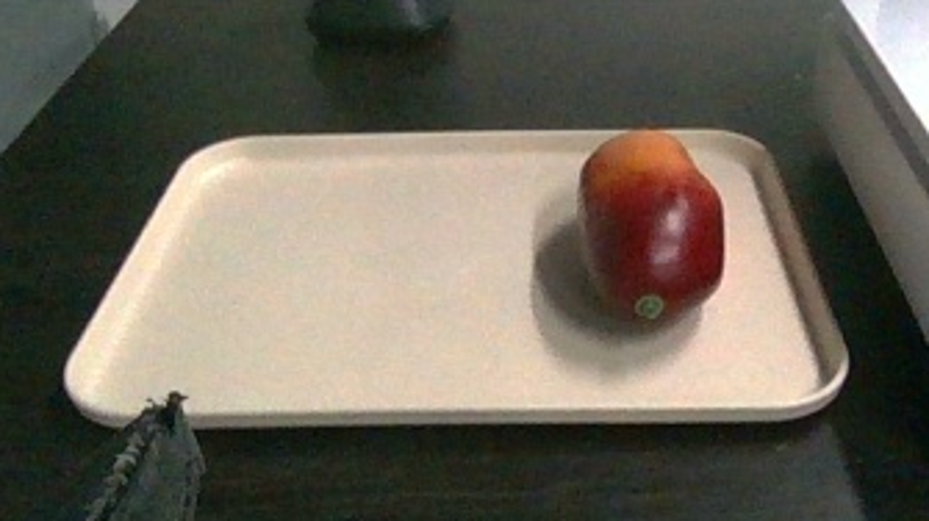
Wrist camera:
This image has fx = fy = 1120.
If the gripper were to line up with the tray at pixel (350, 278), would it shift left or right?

left

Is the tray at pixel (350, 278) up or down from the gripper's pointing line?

down

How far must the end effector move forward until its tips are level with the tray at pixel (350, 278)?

13.3 inches

